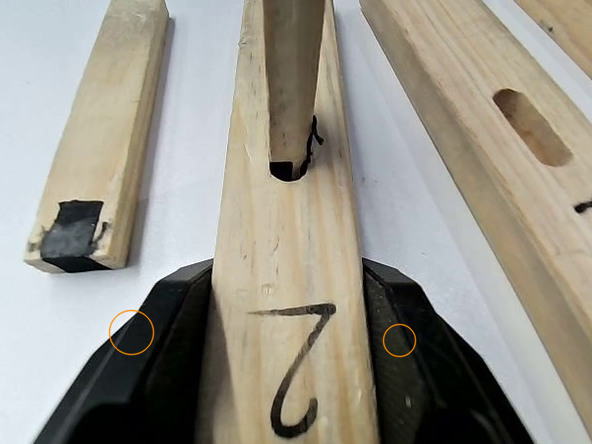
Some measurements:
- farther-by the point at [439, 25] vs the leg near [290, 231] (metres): 0.033
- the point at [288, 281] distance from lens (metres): 0.078
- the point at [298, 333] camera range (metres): 0.072
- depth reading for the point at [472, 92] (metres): 0.100
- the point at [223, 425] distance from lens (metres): 0.063
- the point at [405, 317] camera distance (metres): 0.063
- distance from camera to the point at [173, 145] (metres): 0.118
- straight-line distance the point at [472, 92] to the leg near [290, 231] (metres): 0.075
